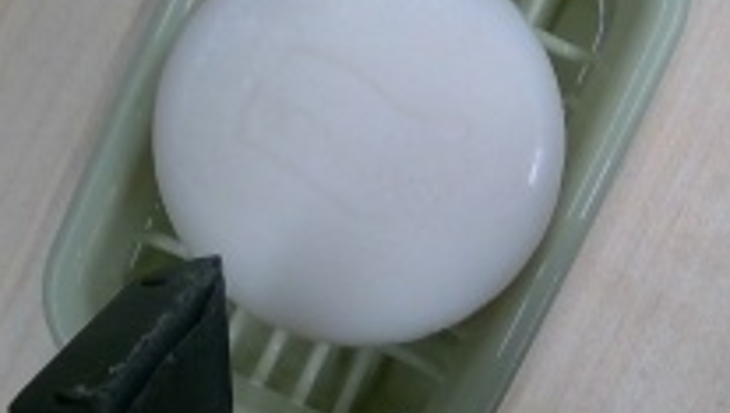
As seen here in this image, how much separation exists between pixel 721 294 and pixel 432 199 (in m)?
0.087

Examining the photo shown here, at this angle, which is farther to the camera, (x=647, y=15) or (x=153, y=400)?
(x=647, y=15)

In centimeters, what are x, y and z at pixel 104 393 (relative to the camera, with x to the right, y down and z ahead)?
(-2.2, 1.6, 6.6)

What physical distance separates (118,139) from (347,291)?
0.053 m

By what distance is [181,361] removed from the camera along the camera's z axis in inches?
3.13

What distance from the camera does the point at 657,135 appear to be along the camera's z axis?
16.4 cm

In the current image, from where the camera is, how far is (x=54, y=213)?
170mm

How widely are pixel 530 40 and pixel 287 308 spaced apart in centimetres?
5.6

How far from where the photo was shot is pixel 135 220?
0.487 ft

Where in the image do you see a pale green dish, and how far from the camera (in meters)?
[629, 47], 0.138 meters

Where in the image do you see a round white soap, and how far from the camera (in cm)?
(361, 164), 11.6 cm

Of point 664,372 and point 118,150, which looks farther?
point 664,372

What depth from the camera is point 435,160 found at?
11.6 cm

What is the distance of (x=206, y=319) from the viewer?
0.283 ft

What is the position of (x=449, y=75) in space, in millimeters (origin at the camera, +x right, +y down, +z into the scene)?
(13, -19, 115)

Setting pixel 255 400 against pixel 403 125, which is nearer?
pixel 403 125

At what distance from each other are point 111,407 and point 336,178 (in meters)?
0.057

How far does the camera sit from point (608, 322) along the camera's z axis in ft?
0.543

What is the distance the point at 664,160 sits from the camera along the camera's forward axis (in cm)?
16.4
